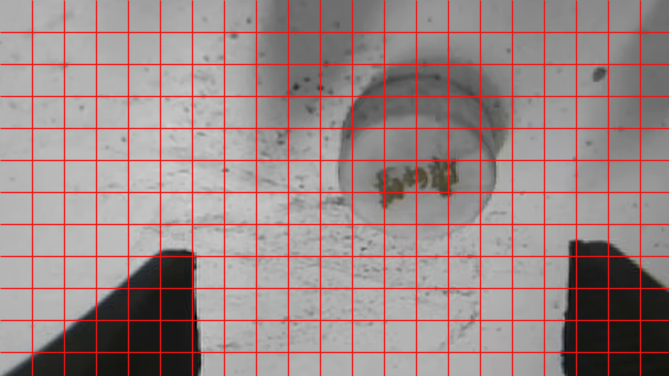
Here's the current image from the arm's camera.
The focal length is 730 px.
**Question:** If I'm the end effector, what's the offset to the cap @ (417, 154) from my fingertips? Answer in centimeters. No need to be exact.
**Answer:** To get to the cap @ (417, 154): 1 centimeter to the right, 2 centimeters up and 2 centimeters forward.

